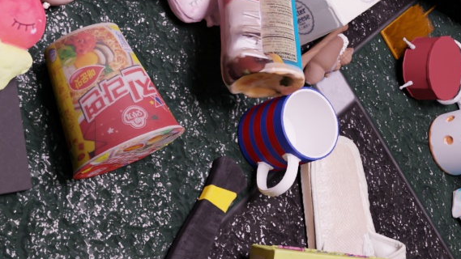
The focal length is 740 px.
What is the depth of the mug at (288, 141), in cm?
75.8
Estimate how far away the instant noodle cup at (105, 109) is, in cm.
64.1
